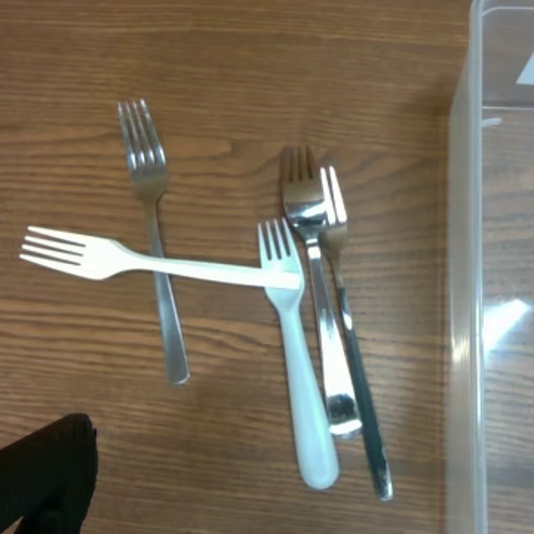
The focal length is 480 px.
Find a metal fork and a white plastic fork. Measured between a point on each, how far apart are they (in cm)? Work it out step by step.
Metal fork: at (304, 200), depth ≈ 30.8 cm
White plastic fork: at (89, 257), depth ≈ 30.5 cm
Gap in the image plane ≈ 14.1 cm
Depth gap = 30.8 - 30.5 = 0.3 cm
Straight-line distance = √(gap in the image plane² + depth gap²) = √(14.1² + 0.3²) = 14.1 cm
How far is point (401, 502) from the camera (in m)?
0.28
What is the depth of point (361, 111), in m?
0.34
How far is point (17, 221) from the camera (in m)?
0.32
